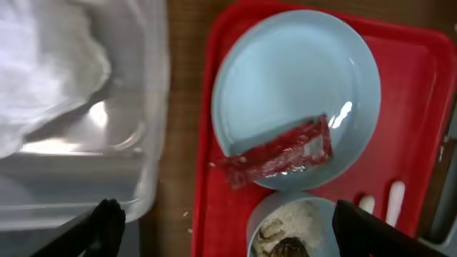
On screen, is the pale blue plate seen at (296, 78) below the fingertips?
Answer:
no
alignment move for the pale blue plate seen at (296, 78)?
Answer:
right 0.074 meters and up 0.011 meters
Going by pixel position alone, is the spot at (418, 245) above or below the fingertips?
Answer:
below
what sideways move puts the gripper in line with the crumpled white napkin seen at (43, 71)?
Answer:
left 0.139 meters
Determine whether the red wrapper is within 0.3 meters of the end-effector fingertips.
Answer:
yes
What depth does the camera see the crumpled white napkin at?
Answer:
0.172 meters
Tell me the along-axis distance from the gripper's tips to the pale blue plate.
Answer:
0.179 meters
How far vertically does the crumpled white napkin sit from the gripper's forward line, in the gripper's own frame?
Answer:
up 0.035 meters
